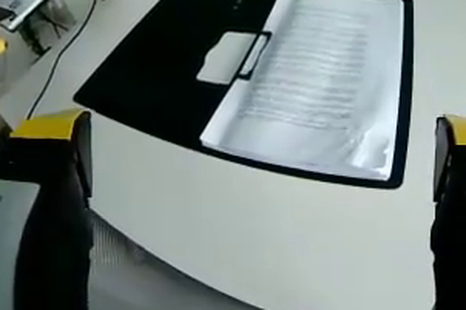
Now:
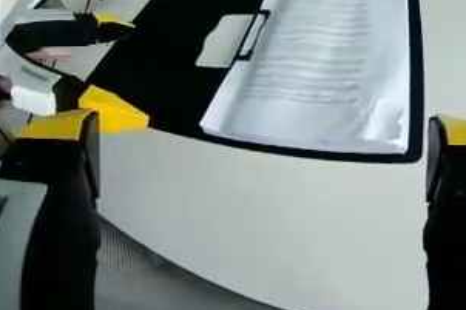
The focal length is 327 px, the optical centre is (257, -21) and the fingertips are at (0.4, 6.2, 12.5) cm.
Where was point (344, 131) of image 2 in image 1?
[335, 156]
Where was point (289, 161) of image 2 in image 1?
[282, 178]
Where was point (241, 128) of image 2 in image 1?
[238, 145]
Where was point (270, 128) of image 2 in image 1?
[266, 147]
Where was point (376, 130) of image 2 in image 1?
[363, 157]
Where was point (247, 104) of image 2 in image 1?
[245, 122]
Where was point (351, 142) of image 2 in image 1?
[340, 166]
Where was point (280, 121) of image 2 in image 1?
[276, 141]
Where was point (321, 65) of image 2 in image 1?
[317, 92]
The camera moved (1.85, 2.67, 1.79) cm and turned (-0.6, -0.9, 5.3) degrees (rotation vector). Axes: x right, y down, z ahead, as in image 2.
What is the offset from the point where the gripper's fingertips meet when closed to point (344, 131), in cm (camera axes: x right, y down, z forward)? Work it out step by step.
Same point in image 1: (335, 156)
Lens distortion: too large to triangulate
Depth ≈ 26.8 cm
Right of the camera ≈ 8.0 cm
Down from the camera ≈ 13.9 cm
Offset = (right, down, depth) − fingertips = (8.0, 13.9, 26.8) − (0.4, 6.2, 12.5) = (7.6, 7.7, 14.3) cm
Would closing now pinch that exact spot? no
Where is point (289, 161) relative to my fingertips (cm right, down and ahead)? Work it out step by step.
Same point in image 1: (282, 178)
Lens distortion: too large to triangulate
Depth ≈ 27.3 cm
Right of the camera ≈ 3.0 cm
Down from the camera ≈ 17.2 cm
Offset = (right, down, depth) − fingertips = (3.0, 17.2, 27.3) − (0.4, 6.2, 12.5) = (2.6, 11.0, 14.8) cm
Would closing now pinch that exact spot? no
